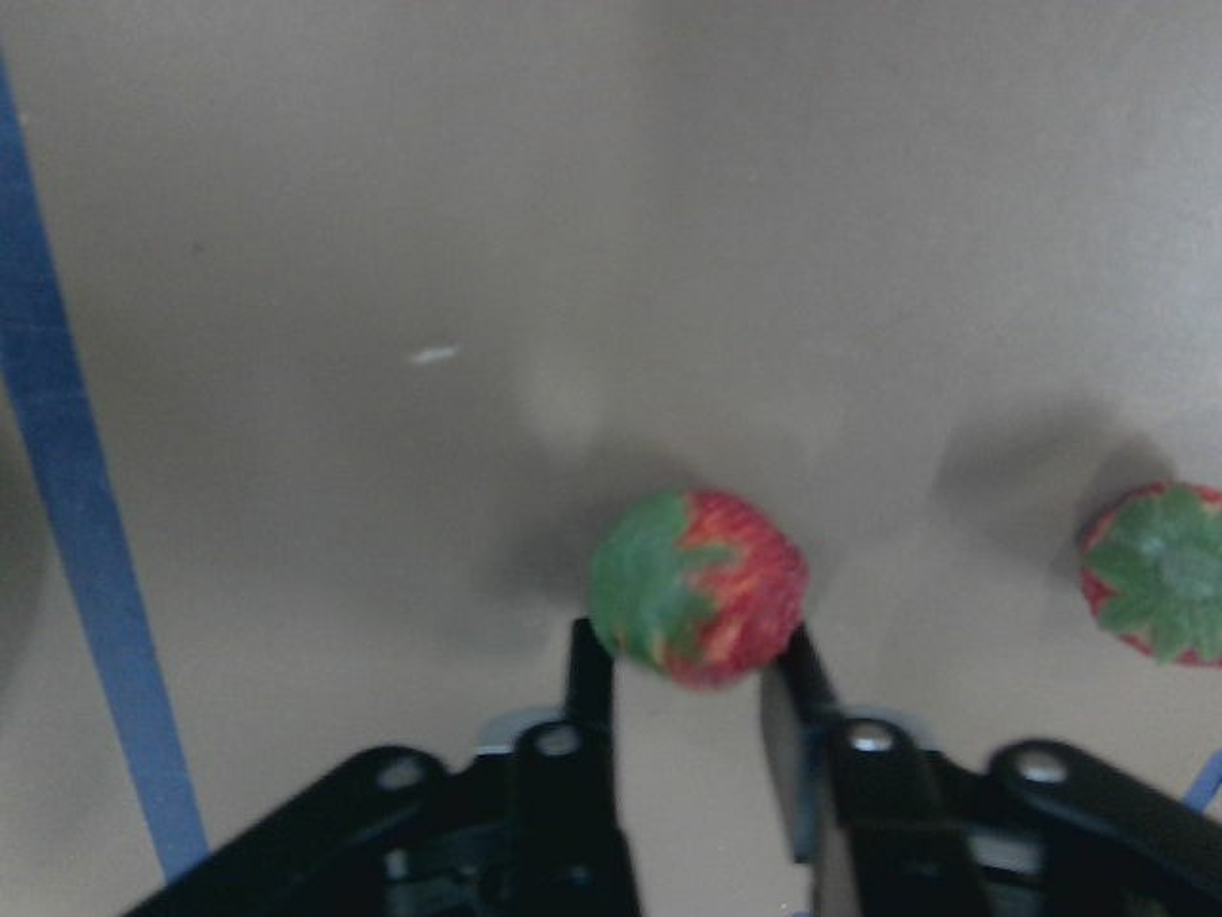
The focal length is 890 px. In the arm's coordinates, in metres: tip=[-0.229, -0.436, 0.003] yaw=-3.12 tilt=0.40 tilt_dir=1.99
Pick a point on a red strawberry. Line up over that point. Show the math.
Red strawberry: pixel (697, 583)
Spot straight below the gripper: (683, 650)
Gap right in the image ≈ -0.003 m
Gap up in the image ≈ 0.037 m
Image right, in the arm's axes = (cos(yaw), sin(yaw)) = (cos(-3.12), sin(-3.12)) = (-1.000, -0.022)
Image up, in the arm's axes = (-sin(yaw), cos(yaw)) = (0.022, -1.000)
Move = gap right * image right + gap up * image up = -0.003 * (-1.000, -0.022) + 0.037 * (0.022, -1.000) = (0.004, -0.037) m
Target = tip + move = (-0.229, -0.436) + (0.004, -0.037) = (-0.225, -0.473) m
Distance to move = sqrt(0.004^2 + (-0.037)^2) = 0.037 m
Lined up before moving (within 0.02 m)? 0.037 >= 0.02, so no
